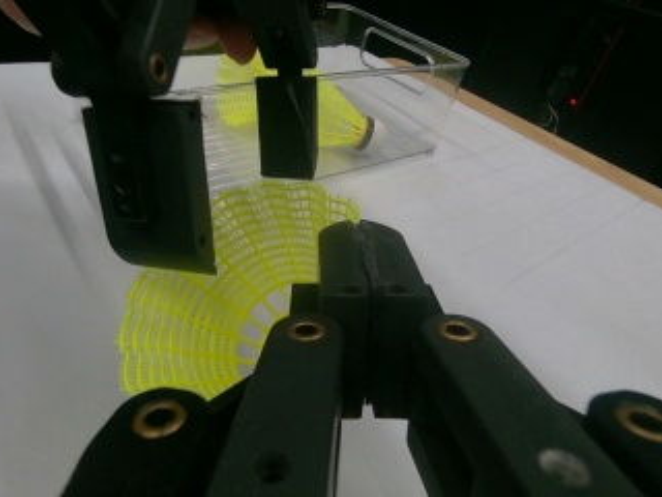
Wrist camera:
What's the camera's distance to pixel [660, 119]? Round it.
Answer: 145 centimetres
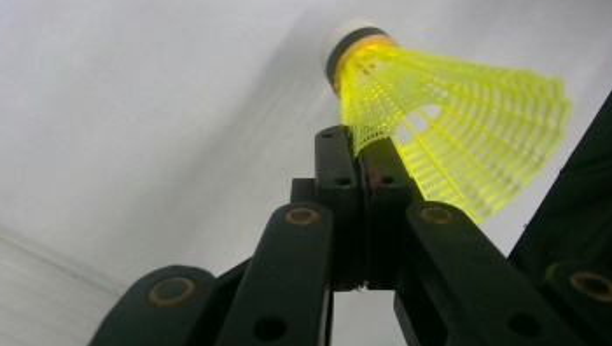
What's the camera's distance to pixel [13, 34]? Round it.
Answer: 15 centimetres
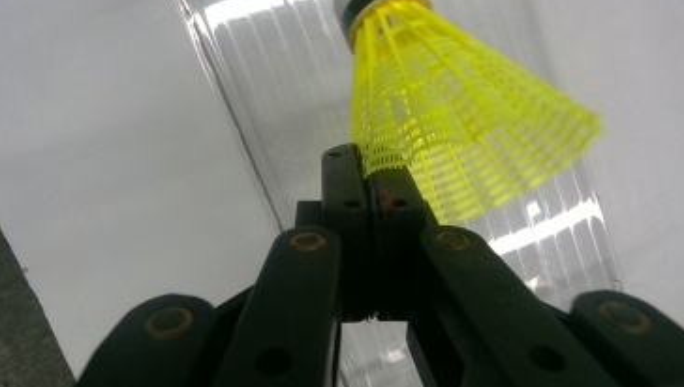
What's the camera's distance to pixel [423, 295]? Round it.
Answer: 8 centimetres
